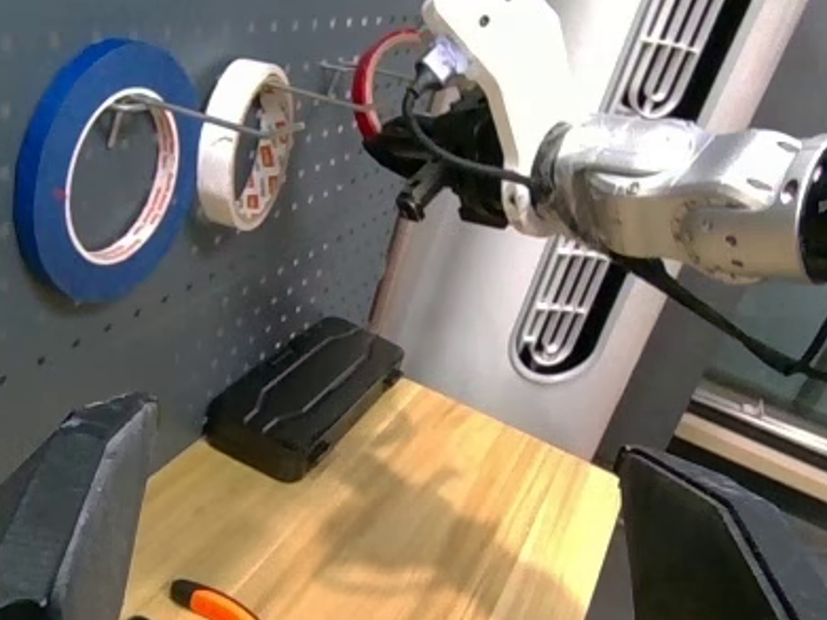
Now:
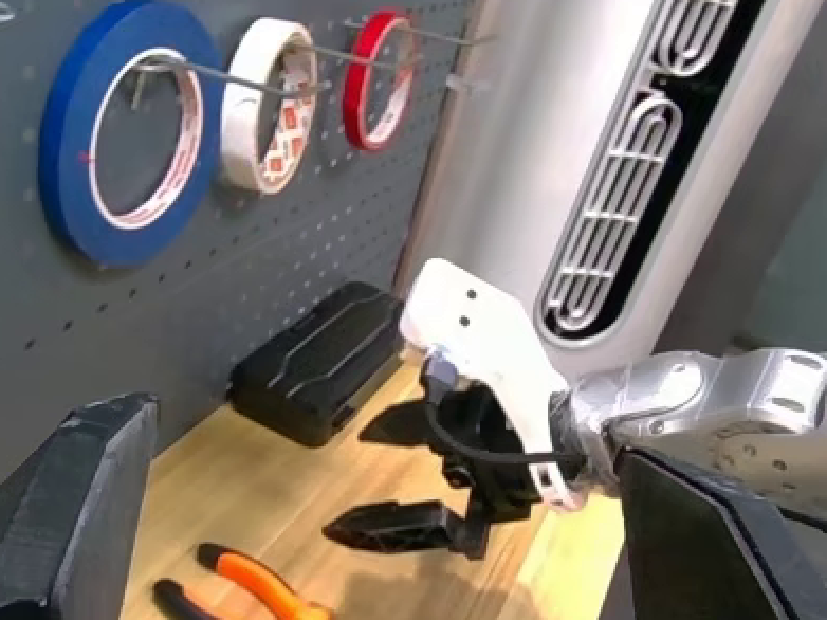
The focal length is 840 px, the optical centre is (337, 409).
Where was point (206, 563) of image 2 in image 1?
[179, 601]
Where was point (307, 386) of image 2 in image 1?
[283, 420]
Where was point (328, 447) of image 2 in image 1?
[303, 483]
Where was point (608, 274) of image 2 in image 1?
[581, 310]
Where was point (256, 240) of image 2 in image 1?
[233, 275]
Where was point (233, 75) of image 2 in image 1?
[210, 115]
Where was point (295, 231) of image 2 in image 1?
[271, 267]
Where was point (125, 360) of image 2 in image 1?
[100, 395]
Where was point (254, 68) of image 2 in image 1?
[231, 108]
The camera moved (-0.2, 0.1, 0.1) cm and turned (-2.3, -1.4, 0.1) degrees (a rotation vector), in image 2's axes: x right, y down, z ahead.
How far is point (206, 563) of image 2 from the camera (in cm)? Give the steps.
In image 1: (179, 601)
Lens distortion: small
With the camera's turn undone = (179, 601) rotated by (2.3, 1.4, -0.1) degrees = (202, 565)
Shift in x = 202 - 206 = -4 px, too small to triangulate
Depth by eye: about 47.2 cm
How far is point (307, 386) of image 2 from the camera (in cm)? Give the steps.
In image 1: (283, 420)
Lens distortion: small
With the camera's turn undone = (283, 420) rotated by (2.3, 1.4, -0.1) degrees = (304, 386)
Shift in x = 304 - 307 = -3 px, too small to triangulate
Depth by eye: about 56.4 cm
